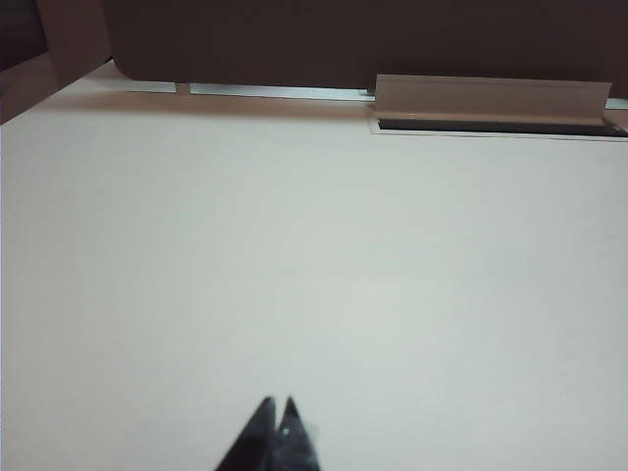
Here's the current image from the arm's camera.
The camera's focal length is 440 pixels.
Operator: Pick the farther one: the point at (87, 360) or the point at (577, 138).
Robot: The point at (577, 138).
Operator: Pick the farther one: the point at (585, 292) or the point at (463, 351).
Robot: The point at (585, 292).
